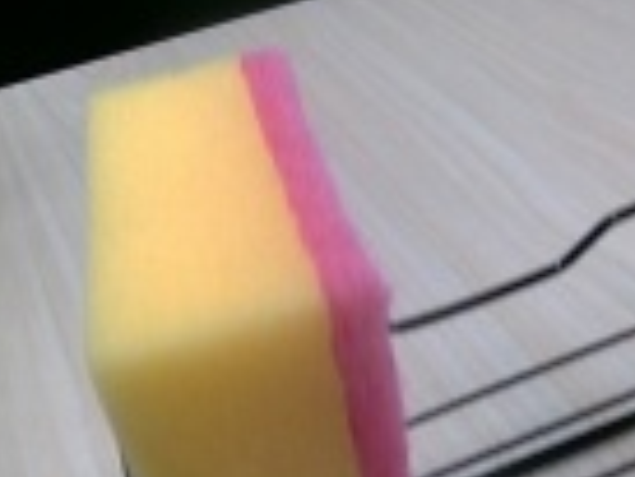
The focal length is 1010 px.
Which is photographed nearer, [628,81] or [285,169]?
[285,169]

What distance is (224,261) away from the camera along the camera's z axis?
0.353 ft

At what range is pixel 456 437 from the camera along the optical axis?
0.275m

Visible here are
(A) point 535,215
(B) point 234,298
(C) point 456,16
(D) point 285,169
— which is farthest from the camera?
(C) point 456,16

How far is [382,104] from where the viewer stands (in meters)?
0.444

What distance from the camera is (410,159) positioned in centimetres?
40.1

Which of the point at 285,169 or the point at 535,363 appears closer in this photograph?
the point at 285,169

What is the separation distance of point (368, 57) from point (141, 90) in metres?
0.343

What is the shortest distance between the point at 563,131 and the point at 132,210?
308mm

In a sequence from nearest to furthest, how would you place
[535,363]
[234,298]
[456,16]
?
1. [234,298]
2. [535,363]
3. [456,16]

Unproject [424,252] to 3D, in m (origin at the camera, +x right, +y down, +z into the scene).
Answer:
(0.036, 0.005, 0.348)

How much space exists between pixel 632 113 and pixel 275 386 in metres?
0.337

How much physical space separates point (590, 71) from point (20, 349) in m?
0.266

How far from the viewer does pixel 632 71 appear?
17.23 inches

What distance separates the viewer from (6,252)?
1.263ft

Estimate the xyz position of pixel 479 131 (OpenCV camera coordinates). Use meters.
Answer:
(0.064, -0.042, 0.412)

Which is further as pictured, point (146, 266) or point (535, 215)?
point (535, 215)

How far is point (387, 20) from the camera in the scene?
0.519 m

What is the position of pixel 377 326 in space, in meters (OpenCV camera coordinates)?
(0.006, 0.009, 0.105)

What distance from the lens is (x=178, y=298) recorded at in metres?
0.104

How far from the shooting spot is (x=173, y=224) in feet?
0.380

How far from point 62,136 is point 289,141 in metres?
0.352
